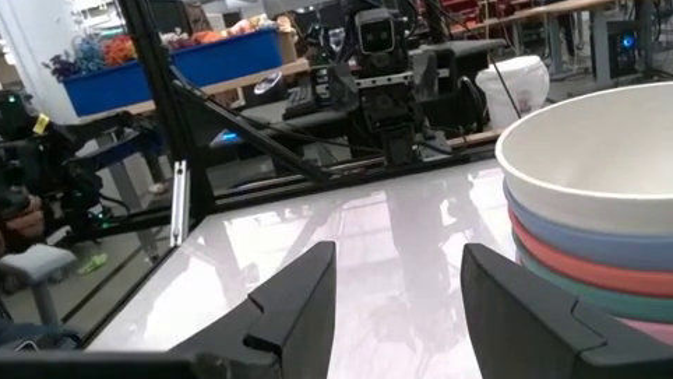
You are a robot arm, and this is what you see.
Point x=296, y=165 sits deeper in the scene than point x=504, y=319, by 62 cm.
Comparing point x=489, y=351 and point x=200, y=53, the more distant object is point x=200, y=53.
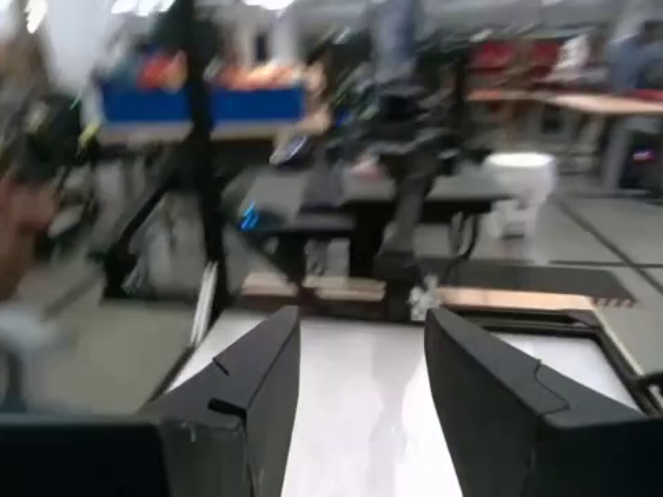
Point x=660, y=144 sits deeper in the scene than point x=370, y=340, by 304 cm.
Comparing point x=297, y=418 and point x=446, y=349, the more distant object is point x=297, y=418.
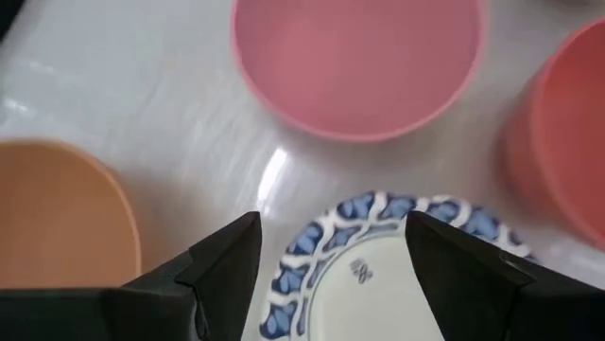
Point x=151, y=152 sits deeper in the scene than point x=206, y=251, by 18 cm.
Comparing point x=521, y=64 and point x=574, y=54, the more distant object is point x=521, y=64.
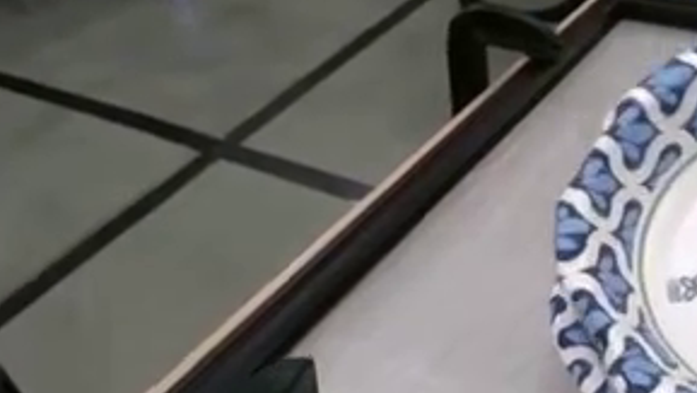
Point x=230, y=22 sits deeper in the scene than point x=473, y=73, by 261 cm.
Comparing point x=312, y=150 and point x=66, y=100, the more distant object is point x=66, y=100.
